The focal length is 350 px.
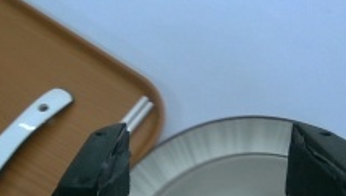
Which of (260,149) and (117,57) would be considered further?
(117,57)

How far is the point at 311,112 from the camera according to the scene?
0.767 ft

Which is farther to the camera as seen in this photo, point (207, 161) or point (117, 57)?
point (117, 57)

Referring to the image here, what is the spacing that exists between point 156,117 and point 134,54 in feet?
0.19

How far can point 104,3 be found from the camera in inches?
11.17

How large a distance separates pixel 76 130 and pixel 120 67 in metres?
0.05

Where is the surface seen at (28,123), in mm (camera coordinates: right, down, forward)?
(-89, 16, 218)

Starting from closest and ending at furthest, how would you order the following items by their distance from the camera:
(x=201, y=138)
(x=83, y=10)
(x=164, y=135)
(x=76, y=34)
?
(x=201, y=138) → (x=164, y=135) → (x=76, y=34) → (x=83, y=10)

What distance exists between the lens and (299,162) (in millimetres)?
91

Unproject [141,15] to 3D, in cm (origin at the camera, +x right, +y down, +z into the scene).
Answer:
(-2.4, -6.3, 27.7)

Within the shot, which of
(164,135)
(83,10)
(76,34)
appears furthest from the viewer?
(83,10)

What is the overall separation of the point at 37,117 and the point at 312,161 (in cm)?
18.1

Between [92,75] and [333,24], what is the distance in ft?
0.60

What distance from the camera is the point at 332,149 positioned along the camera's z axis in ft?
0.27

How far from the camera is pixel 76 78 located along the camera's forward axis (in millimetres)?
247

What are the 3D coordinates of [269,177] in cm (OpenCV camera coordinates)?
(5.6, 4.6, 20.0)

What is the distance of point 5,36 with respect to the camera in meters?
0.27

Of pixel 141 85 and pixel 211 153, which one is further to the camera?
pixel 141 85

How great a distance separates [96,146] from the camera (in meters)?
0.09

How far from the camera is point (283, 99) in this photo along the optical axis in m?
0.24

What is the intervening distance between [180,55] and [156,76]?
0.03 m

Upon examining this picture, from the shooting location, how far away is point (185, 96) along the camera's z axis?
0.794ft

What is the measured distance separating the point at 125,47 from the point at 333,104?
0.15m
